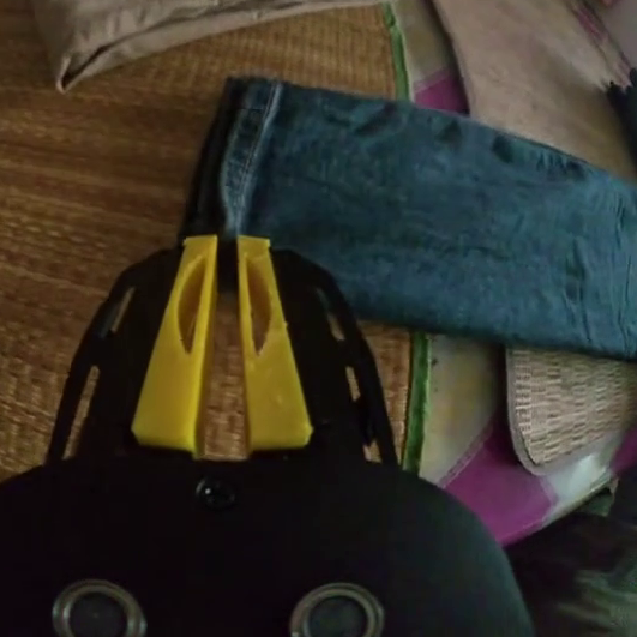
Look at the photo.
How far is pixel <42, 91> from where the picture was taken in cm? Round it.
Answer:
16 cm
Camera distance of pixel <192, 7> in cm? Round it.
Answer:
18 cm
Camera distance of pixel <235, 55> in cm? Round it.
Answer:
22 cm
In this picture, how far from the camera is pixel <90, 134> in cm? Round it.
Answer:
18 cm
If I'm looking through this camera, how far away is pixel <373, 52> in cm? Round it.
Answer:
28 cm
Estimate how far from the lens pixel <108, 236> is. Use cm. Round it.
Answer:
18 cm
